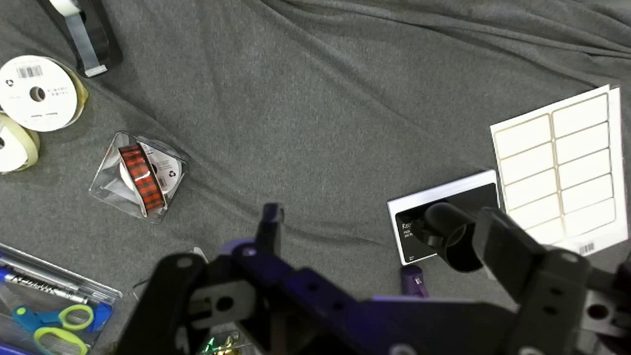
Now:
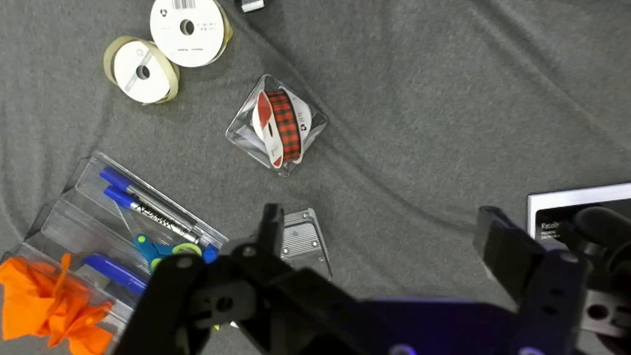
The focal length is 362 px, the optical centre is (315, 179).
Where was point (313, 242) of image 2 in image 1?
hidden
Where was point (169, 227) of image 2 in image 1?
[53, 292]
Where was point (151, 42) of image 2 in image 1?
[1, 112]
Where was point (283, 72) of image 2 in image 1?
[145, 125]
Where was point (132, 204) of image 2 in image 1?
[7, 276]
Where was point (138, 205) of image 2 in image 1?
[14, 277]
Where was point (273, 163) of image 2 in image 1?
[143, 213]
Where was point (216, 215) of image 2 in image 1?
[103, 270]
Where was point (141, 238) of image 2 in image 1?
[20, 310]
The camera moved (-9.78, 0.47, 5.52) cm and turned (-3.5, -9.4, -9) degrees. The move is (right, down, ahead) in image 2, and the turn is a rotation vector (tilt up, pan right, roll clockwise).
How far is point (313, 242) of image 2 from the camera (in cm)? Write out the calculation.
Same point in image 1: hidden, so can't triangulate
Depth by eye ≈ 58.0 cm
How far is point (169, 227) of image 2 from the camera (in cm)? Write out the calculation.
Same point in image 1: (53, 292)
Lens distortion: small
Without the rotation = (53, 292) rotated by (3.5, 9.4, 9) degrees = (126, 225)
Shift in x = 126 - 169 = -43 px
Pixels from centre = 126 - 315 = -189 px
Depth = (focal length · move right - pixels from centre · move ahead) / shift = (362 · (-9.78) - (-189) · 5.52) / (-43) = (-3540.36 - (-1043.28)) / (-43) = -2497.08 / (-43) = 58.1 cm
